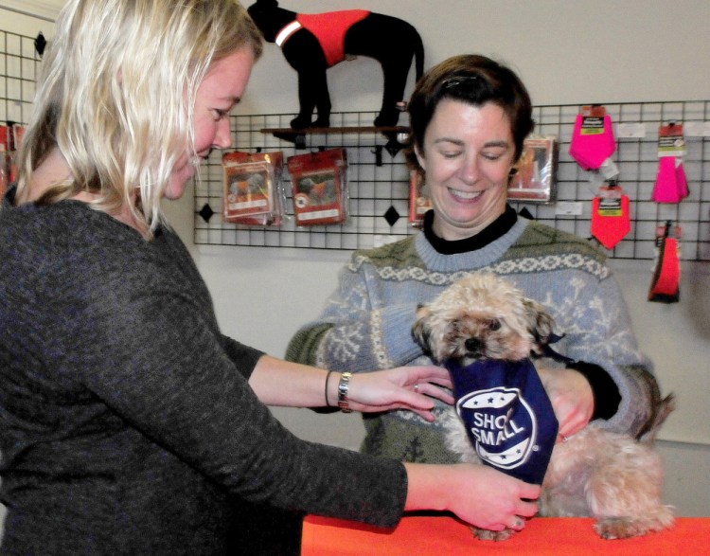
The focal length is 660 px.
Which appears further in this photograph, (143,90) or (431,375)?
(431,375)

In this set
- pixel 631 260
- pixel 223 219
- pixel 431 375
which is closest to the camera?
pixel 431 375

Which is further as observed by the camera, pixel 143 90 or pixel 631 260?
pixel 631 260

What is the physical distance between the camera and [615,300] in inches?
61.8

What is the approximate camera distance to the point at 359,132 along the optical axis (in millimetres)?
3447

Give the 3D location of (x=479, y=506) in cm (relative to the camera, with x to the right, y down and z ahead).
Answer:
(22, 40, 116)

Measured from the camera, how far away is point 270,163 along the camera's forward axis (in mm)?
3631

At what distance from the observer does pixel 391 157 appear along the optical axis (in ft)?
11.6

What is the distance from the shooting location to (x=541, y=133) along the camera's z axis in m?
3.26

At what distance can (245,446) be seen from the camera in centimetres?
98

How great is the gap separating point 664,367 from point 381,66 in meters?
2.08

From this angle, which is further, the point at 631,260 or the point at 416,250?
the point at 631,260

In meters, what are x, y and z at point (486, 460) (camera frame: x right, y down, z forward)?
(0.27, 0.38, 1.36)

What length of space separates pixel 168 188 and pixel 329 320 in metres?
0.77

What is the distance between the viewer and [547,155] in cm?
311

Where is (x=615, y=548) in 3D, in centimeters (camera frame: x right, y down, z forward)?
(47, 48, 117)

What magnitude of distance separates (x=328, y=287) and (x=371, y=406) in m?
2.29

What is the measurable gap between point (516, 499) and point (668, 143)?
2.37 meters

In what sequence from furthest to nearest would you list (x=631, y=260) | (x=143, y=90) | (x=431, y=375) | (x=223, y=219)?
(x=223, y=219)
(x=631, y=260)
(x=431, y=375)
(x=143, y=90)

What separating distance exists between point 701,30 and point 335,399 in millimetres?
2597

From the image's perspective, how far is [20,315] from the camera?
92 cm

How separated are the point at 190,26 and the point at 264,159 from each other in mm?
2678

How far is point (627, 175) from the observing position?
10.4 feet
